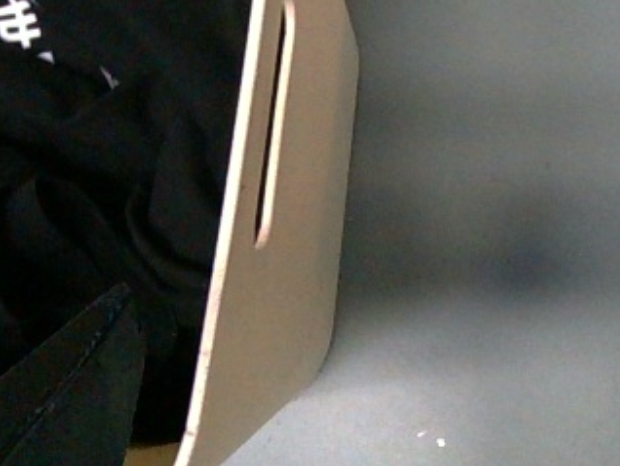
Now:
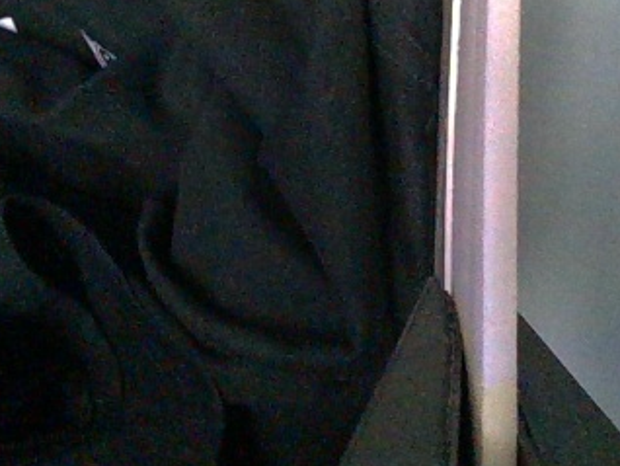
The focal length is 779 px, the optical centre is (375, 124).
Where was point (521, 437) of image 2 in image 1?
on the gripper
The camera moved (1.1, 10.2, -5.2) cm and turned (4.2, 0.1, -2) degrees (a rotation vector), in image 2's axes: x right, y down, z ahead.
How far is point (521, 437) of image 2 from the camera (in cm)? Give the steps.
Same point in image 1: it moves with the camera, so can't triangulate
Depth ~ 7.3 cm
